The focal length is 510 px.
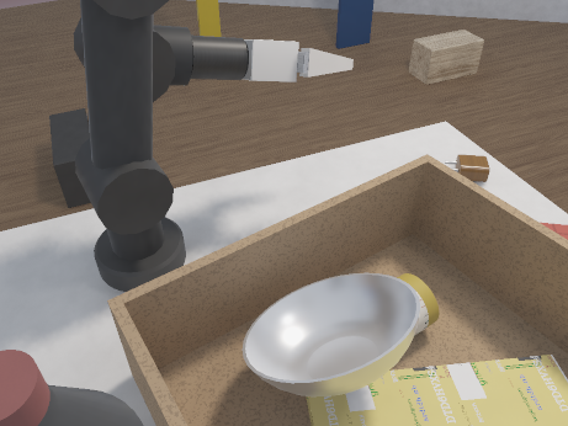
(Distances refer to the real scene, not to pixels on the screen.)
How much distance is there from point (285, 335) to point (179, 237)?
20.5cm

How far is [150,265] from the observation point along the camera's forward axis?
1.968ft

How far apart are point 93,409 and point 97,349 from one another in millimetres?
357

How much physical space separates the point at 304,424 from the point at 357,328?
0.102 m

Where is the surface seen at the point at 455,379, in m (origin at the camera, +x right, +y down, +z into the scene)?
(0.162, 0.158, 0.511)

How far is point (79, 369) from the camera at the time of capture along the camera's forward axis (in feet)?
1.755

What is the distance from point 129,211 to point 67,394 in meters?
0.340

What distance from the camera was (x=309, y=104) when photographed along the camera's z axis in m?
2.707

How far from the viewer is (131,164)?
0.518 metres

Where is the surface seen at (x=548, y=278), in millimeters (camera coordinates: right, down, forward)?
(263, 65, 536)

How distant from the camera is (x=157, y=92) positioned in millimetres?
536

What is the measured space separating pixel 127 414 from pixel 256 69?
1.375 feet

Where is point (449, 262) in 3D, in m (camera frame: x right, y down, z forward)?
(0.202, 0.060, 0.650)

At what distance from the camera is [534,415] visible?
48.6 cm

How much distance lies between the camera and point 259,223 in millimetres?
707

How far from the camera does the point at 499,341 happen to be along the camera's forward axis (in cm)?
56.5

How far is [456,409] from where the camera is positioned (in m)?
0.488
